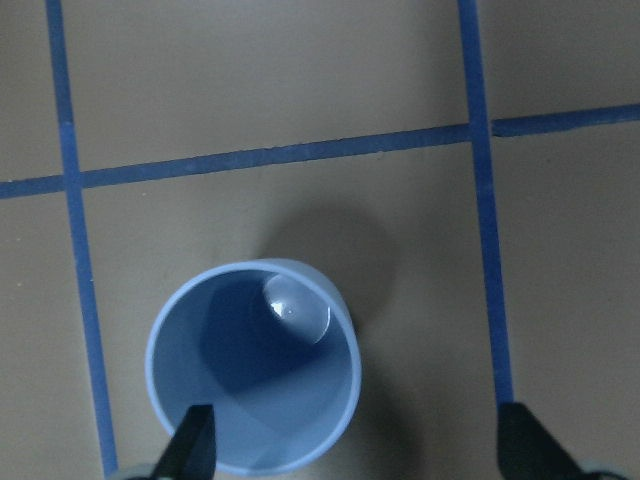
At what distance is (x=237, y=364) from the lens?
236 mm

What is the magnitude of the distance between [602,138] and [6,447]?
1.301 feet

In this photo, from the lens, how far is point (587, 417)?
10.19 inches

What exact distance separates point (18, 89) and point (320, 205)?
191mm

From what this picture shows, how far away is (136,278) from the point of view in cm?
27.4

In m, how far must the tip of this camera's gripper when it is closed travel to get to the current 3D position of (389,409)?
0.117

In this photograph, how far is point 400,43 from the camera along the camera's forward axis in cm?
25.4

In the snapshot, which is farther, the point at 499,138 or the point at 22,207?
the point at 22,207

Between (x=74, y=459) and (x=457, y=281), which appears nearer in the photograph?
(x=457, y=281)

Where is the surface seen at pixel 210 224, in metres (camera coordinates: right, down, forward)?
(-0.066, -0.009, 0.269)

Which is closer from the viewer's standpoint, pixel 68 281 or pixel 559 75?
pixel 559 75

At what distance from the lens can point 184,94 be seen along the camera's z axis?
0.867 feet

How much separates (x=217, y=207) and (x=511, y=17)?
0.192m

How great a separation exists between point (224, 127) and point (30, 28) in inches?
5.11

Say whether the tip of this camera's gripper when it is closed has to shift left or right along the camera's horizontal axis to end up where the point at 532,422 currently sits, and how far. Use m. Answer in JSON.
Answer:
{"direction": "right", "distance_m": 0.047}

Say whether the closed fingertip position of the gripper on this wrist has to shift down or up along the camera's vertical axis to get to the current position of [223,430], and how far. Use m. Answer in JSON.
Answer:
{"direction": "down", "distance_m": 0.020}

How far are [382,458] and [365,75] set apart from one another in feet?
0.719

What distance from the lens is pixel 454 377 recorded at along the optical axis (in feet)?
0.863

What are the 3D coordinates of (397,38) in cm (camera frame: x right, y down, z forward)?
(4.0, -11.0, 25.4)

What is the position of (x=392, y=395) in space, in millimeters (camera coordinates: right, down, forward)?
(39, 90, 267)

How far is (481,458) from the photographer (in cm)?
26.5

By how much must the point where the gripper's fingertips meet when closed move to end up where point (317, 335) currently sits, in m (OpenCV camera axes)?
(-0.016, -0.003, 0.106)

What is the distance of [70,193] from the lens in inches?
10.76

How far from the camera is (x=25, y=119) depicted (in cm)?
27.2

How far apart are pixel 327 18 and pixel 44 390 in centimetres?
27.8
